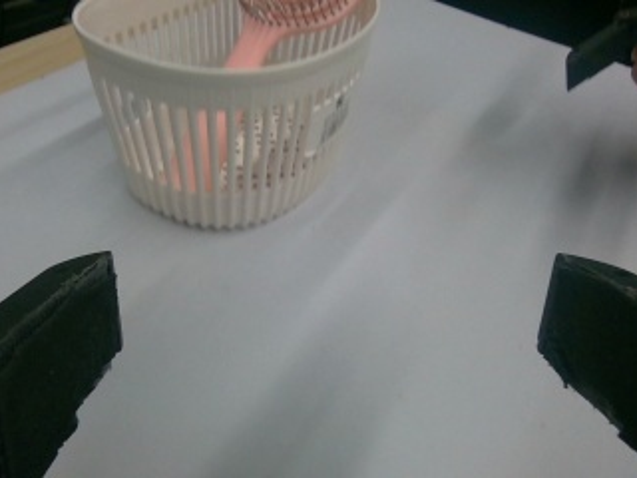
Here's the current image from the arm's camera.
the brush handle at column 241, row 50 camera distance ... 230 millimetres
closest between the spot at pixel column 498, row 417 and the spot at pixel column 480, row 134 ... the spot at pixel column 498, row 417
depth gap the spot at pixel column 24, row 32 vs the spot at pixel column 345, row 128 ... 1257 millimetres
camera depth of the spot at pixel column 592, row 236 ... 294 millimetres
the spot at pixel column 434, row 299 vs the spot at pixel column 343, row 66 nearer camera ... the spot at pixel column 343, row 66
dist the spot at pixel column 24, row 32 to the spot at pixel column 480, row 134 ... 1811 millimetres
